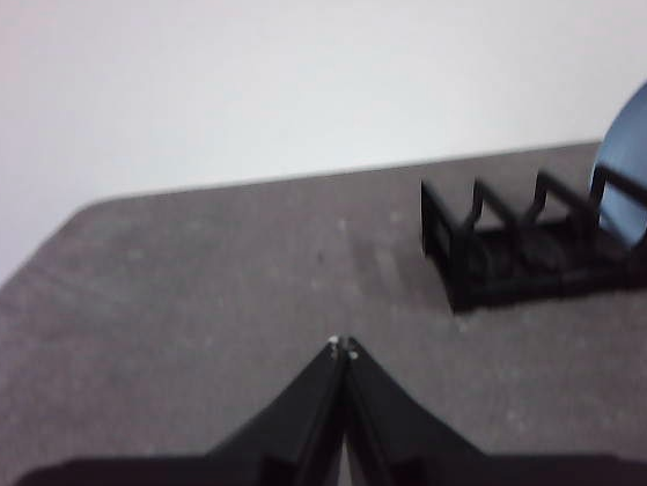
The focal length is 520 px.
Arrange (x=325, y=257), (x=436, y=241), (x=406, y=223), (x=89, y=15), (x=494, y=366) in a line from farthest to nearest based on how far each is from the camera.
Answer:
(x=89, y=15), (x=406, y=223), (x=325, y=257), (x=436, y=241), (x=494, y=366)

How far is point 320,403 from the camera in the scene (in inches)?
3.77

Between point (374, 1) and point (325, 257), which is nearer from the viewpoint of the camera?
point (325, 257)

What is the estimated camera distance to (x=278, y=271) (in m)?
0.539

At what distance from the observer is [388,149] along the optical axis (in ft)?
2.638

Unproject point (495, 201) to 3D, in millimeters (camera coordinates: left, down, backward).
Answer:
(-152, -36, -458)

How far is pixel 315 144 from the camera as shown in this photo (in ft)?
2.601

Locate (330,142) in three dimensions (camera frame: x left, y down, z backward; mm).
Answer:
(-11, -151, -793)

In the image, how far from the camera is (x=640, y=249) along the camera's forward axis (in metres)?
0.434

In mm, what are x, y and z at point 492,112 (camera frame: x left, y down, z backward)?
(-256, -197, -791)

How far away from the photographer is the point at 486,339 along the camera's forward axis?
1.320 ft

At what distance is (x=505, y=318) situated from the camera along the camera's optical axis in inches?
16.61

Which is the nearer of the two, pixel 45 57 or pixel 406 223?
pixel 406 223

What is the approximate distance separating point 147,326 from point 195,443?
159 mm

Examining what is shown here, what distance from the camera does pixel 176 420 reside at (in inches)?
14.37

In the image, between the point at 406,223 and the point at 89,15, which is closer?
the point at 406,223

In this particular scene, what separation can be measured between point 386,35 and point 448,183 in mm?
225

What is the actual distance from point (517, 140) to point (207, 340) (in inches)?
23.43

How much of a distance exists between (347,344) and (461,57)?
0.714 metres

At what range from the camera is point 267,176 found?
2.658 feet

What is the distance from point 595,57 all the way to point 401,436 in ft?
2.744

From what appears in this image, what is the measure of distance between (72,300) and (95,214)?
24.9cm

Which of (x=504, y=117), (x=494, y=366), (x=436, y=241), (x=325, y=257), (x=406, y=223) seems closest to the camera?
(x=494, y=366)
